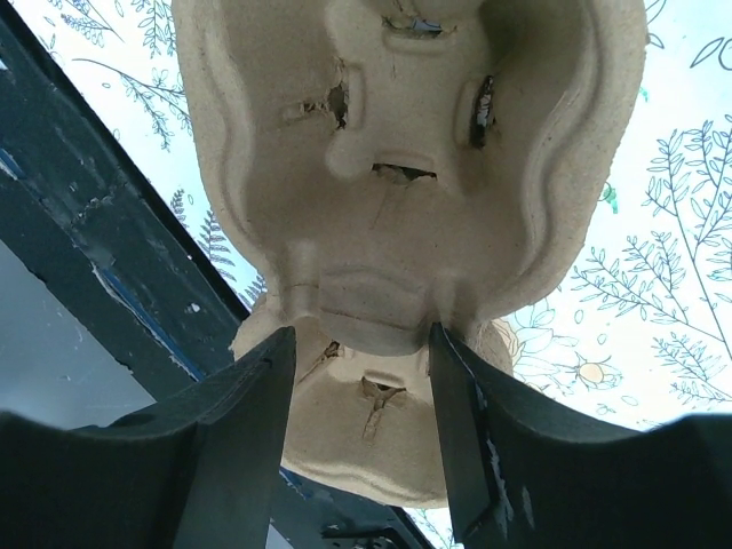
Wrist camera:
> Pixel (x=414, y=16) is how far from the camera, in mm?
Around 121 millimetres.
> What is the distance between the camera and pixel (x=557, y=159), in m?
Around 0.10 metres.
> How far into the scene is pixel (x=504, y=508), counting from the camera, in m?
Around 0.07 metres.
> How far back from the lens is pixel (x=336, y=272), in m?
Around 0.13 metres.
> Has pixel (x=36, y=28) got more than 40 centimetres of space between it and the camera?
No.
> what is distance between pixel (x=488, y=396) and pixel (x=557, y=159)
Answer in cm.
Around 5 centimetres.
